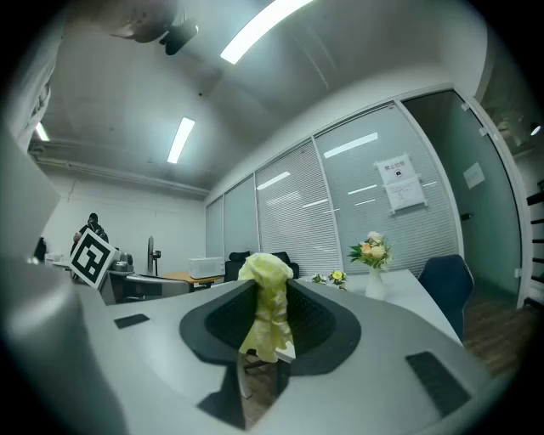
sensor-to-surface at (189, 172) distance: 2.9 m
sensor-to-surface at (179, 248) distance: 2.9 m
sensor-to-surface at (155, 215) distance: 2.6 m
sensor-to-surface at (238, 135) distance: 2.2 m
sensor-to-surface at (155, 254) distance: 2.1 m
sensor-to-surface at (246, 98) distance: 1.6 m
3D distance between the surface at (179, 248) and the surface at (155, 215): 1.1 m
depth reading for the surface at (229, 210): 2.7 m
